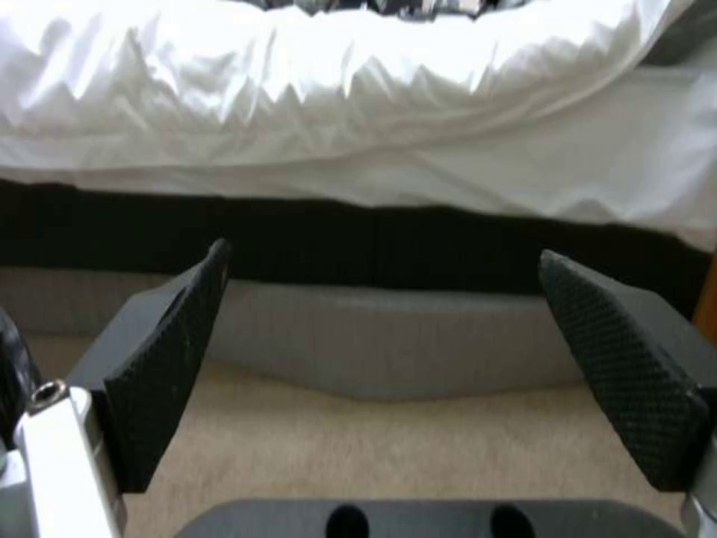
[request] Distance of the surface at column 697, row 145 from the lens?
[reply] 59.4 centimeters.
[request] Is the surface at column 345, row 152 less than 23 centimeters away from where the picture was taken? Return a boolean.
[reply] False
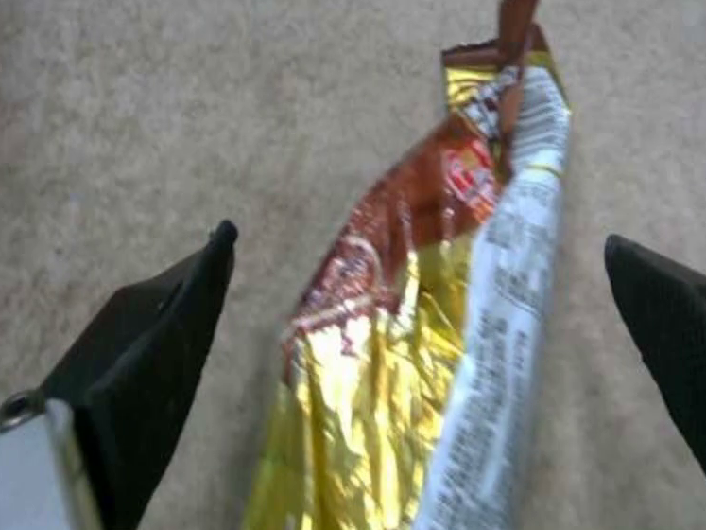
[request] Distance of the surface at column 101, row 98 from the lens?
[reply] 19.5 centimeters.
[request] Is the surface at column 315, row 51 less than 10 centimeters away from where the picture was taken? Return a boolean.
[reply] False
